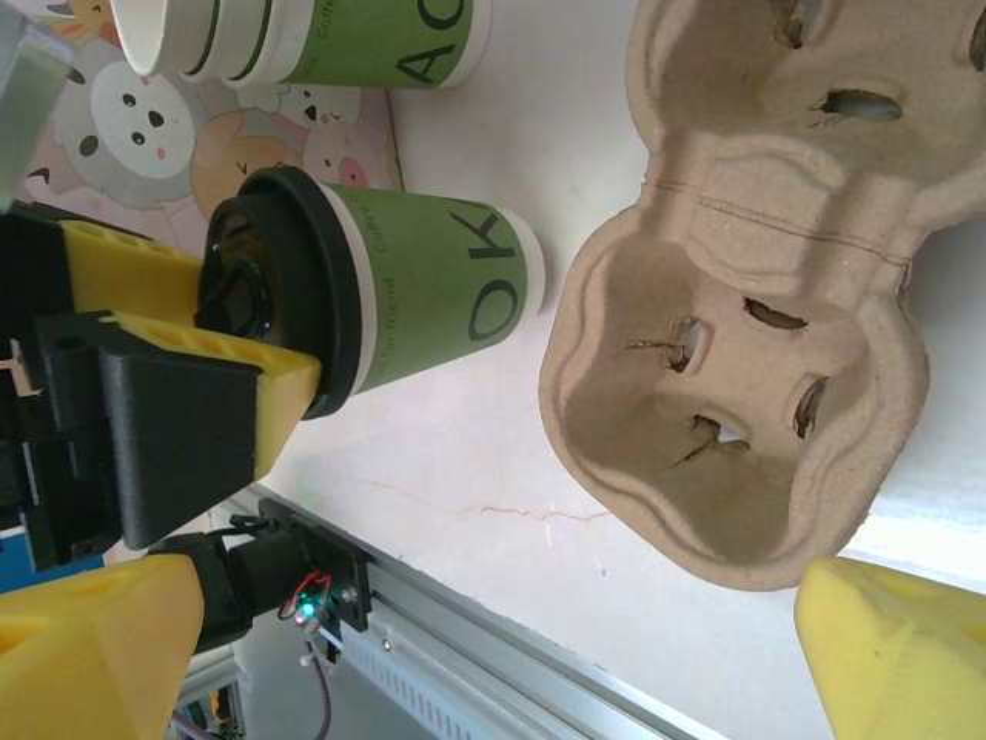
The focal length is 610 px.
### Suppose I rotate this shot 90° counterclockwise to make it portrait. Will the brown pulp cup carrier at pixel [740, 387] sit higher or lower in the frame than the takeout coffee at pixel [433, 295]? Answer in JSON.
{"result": "higher"}

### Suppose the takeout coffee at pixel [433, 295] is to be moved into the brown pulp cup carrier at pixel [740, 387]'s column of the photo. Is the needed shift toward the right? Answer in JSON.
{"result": "yes"}

